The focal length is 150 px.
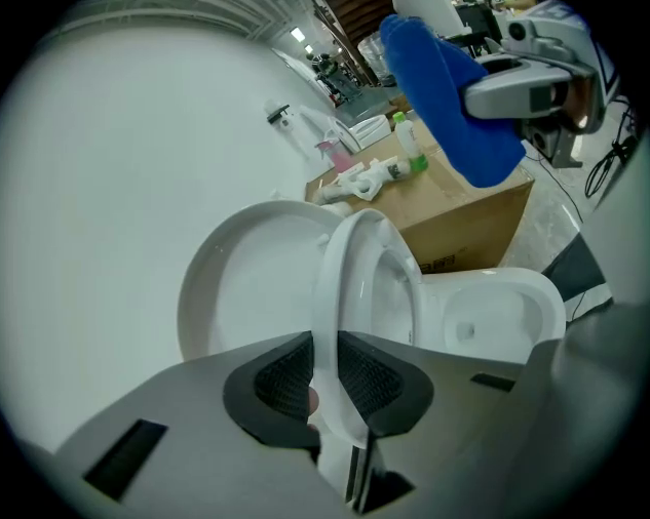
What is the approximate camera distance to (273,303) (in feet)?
0.69

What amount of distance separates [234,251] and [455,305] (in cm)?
58.0

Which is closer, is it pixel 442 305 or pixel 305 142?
pixel 442 305

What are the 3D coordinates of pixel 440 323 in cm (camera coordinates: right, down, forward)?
(34.5, 19.4, 38.5)

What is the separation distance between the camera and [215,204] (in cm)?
44.0

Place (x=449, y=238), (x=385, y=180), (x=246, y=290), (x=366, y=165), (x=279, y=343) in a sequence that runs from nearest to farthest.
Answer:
(x=279, y=343) → (x=246, y=290) → (x=449, y=238) → (x=385, y=180) → (x=366, y=165)

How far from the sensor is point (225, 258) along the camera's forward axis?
0.624 feet

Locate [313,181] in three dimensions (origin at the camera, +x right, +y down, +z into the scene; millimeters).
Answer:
(-67, -469, 858)

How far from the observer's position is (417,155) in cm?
39.1

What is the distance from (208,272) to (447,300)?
59.1 cm

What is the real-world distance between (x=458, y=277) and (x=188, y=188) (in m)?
0.91

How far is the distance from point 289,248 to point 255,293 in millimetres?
89

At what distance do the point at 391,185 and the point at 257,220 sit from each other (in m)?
0.47

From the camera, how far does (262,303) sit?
0.20 m

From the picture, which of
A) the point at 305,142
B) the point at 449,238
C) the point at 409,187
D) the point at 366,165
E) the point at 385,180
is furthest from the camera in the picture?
the point at 305,142

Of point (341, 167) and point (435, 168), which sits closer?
point (435, 168)

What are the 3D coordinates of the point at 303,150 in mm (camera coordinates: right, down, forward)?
(-158, -810, 992)

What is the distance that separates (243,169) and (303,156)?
0.57m

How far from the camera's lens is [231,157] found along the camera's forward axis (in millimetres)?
526

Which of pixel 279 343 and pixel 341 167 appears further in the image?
pixel 341 167

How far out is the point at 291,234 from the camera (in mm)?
249

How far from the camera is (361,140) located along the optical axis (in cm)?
130.0

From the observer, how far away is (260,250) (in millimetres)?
220
